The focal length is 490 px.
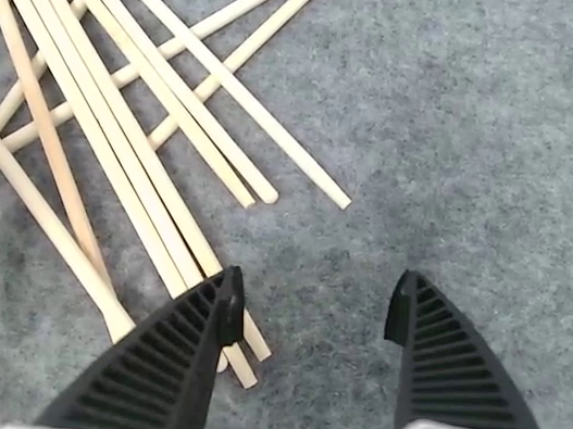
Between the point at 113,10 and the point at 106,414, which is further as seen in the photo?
the point at 113,10

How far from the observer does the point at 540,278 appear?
0.560 feet

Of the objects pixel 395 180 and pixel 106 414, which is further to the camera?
pixel 395 180

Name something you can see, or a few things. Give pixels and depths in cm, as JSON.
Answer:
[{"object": "grey carpet", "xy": [468, 109], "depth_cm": 18.9}, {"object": "chopsticks", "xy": [123, 151], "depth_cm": 16.6}]

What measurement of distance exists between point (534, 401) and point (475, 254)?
49 mm

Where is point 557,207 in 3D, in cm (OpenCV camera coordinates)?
(9.8, -0.2, 17.9)

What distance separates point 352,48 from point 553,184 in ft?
0.298

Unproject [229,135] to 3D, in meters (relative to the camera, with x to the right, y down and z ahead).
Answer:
(-0.021, -0.029, 0.178)

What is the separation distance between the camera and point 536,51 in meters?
0.199

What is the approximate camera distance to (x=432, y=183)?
0.585 ft

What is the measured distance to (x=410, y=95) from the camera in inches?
7.44

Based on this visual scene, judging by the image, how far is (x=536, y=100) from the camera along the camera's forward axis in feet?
0.631

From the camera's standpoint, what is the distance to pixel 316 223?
0.559ft

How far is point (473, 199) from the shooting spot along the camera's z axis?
0.178m

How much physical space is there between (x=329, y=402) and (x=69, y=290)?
90mm

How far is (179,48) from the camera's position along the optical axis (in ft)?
0.609

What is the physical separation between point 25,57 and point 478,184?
0.170 m

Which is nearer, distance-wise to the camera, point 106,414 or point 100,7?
point 106,414
